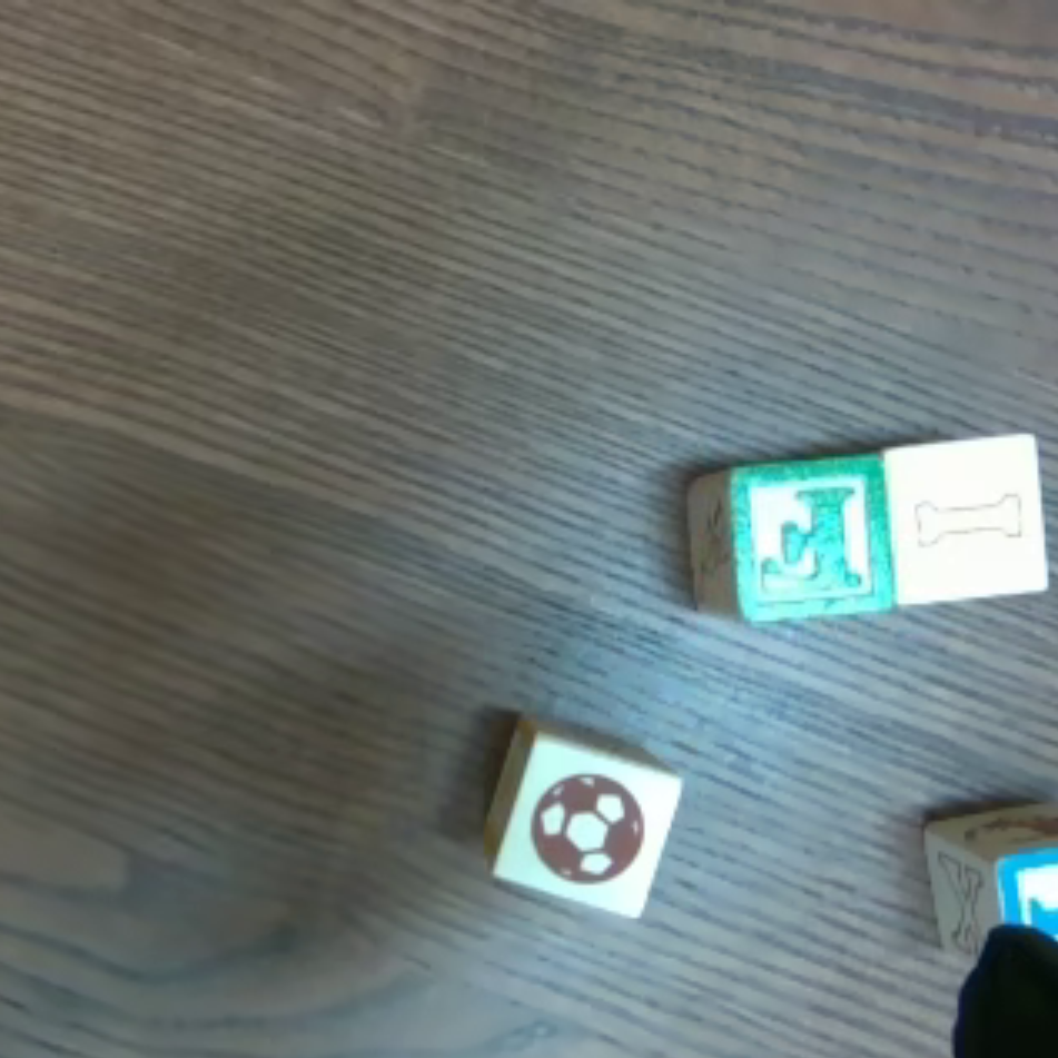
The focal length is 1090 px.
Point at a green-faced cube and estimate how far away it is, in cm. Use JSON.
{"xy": [789, 518], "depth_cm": 20.9}
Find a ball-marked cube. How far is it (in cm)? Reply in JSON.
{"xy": [582, 816], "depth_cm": 21.1}
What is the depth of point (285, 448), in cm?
24.1
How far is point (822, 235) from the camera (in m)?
0.238
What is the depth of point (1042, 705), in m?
0.240
